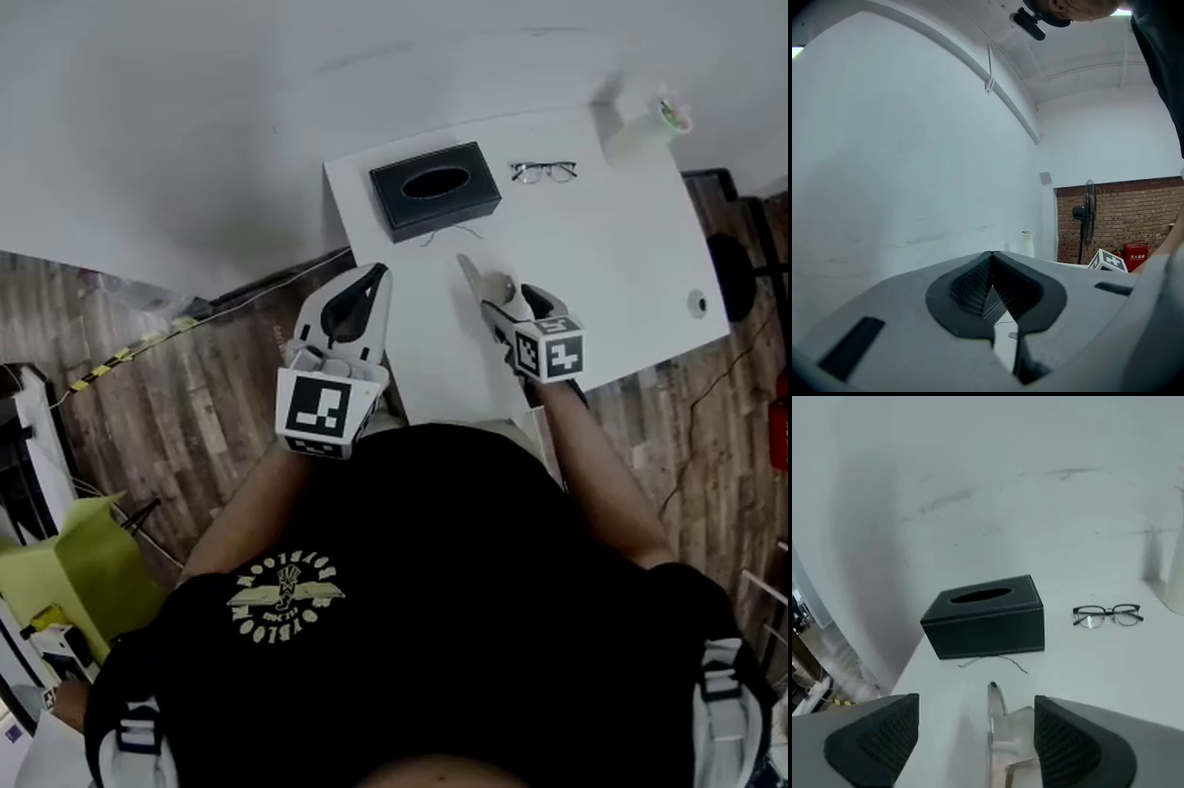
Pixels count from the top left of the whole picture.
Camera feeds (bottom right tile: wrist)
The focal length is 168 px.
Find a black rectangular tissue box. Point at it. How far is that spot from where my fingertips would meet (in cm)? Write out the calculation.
Where the fingertips would meet: at (960, 693), depth: about 10.7 cm
Black rectangular tissue box: at (986, 619), depth: about 25.7 cm
Ahead = object depth - fingertip depth = 25.7 - 10.7 = 15.0 cm
Right of the fingertips: about 3.2 cm
Down from the fingertips: about -4.5 cm
Distance = sqrt(ahead^2 + right^2 + down^2) = sqrt(15.0^2 + 3.2^2 + (-4.5)^2) = 16.0 cm
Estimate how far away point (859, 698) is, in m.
1.377
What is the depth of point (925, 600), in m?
0.533
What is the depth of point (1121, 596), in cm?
33.8
